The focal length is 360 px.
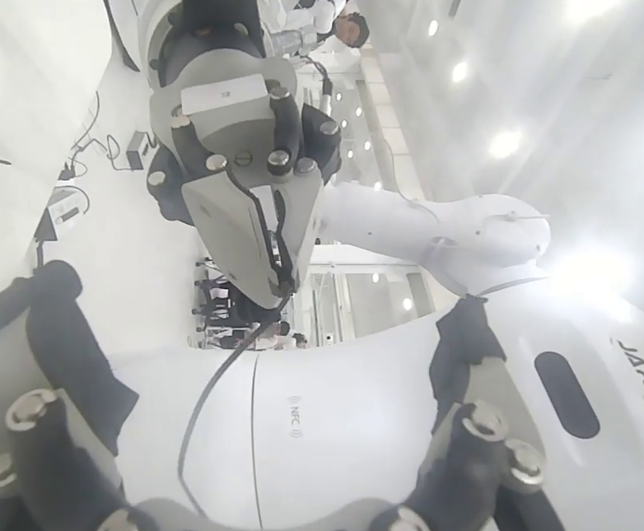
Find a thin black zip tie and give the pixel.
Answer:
(214,374)

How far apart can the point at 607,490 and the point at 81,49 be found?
26.76 inches

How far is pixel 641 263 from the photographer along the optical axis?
373.0 centimetres

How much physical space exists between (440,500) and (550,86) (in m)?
5.14

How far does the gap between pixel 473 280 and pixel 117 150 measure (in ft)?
6.98

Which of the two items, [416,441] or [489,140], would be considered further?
[489,140]

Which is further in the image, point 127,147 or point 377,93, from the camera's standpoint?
point 377,93

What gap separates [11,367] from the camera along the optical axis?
0.07 meters

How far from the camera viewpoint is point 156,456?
0.999 feet

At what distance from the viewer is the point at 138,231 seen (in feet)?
7.31

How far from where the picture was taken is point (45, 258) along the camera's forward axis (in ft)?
4.28

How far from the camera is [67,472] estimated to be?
57 mm

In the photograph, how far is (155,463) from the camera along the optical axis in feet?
0.99

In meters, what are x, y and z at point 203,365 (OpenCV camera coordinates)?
(-0.129, 0.109, 0.371)

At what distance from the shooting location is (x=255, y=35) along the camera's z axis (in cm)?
20.4

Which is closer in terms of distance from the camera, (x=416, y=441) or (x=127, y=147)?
(x=416, y=441)

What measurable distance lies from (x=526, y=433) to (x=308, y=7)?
249.9 centimetres

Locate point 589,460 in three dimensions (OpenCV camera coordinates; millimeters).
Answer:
(193, 146, 292)
